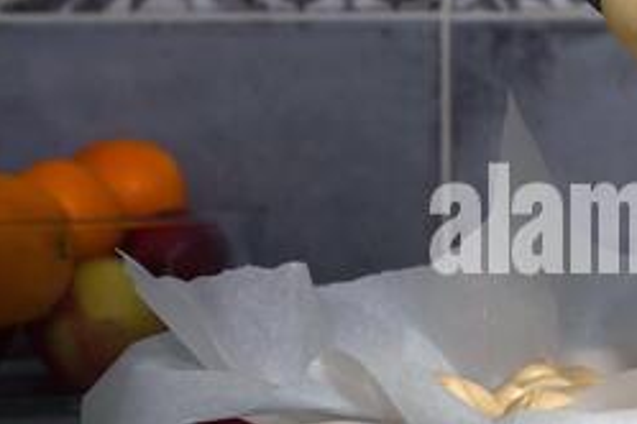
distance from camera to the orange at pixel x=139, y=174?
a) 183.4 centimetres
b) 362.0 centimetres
a
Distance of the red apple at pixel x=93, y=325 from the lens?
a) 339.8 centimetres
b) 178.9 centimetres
b
